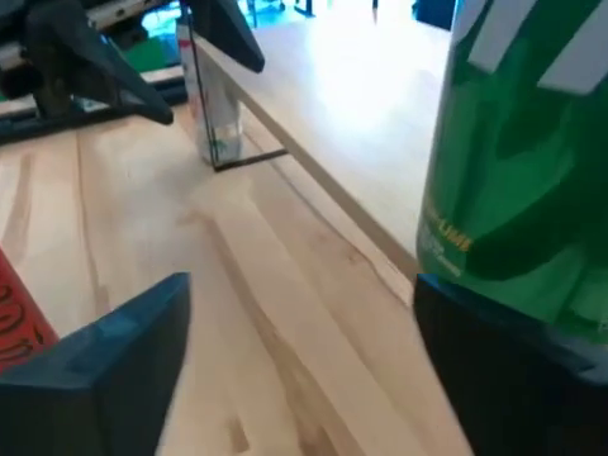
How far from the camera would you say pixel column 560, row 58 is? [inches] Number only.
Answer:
2.8
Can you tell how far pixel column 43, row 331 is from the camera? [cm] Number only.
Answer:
25.3
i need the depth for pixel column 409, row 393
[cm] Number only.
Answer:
26.1
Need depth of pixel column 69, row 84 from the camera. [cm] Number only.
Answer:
22.6
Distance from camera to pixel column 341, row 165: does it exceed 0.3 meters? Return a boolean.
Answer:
False
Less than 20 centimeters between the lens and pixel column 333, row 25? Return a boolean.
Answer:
False
